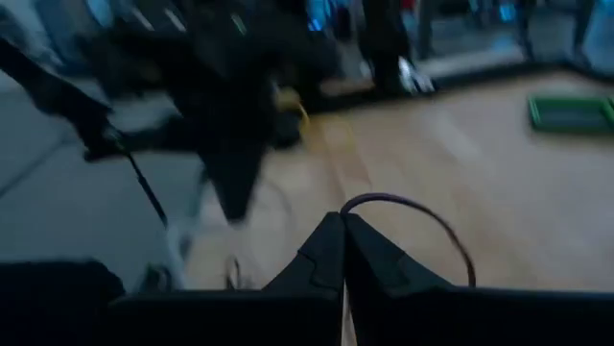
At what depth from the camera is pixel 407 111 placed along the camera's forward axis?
59.8cm

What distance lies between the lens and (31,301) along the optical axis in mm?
451

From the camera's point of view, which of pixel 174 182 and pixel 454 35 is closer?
pixel 174 182

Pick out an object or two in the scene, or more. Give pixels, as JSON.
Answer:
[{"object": "dark purple band", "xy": [421, 216]}]

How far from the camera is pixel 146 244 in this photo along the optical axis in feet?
4.75

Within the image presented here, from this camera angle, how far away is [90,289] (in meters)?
0.49

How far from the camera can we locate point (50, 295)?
46.1cm

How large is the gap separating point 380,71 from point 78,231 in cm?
175.6

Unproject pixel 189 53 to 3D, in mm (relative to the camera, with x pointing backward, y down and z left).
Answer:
(-194, -76, 75)

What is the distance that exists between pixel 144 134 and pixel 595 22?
3220 millimetres

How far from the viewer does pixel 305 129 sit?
0.60 metres

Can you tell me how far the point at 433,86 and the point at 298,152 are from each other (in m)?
0.32

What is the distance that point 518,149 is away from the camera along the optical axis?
0.45 m

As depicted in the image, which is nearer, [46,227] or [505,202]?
[505,202]

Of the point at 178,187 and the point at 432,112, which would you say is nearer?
the point at 432,112

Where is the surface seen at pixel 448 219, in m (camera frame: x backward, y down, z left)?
(-0.359, 0.052, -0.161)

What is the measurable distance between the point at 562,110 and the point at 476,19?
116.86 inches

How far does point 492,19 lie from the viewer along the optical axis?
9.449 ft
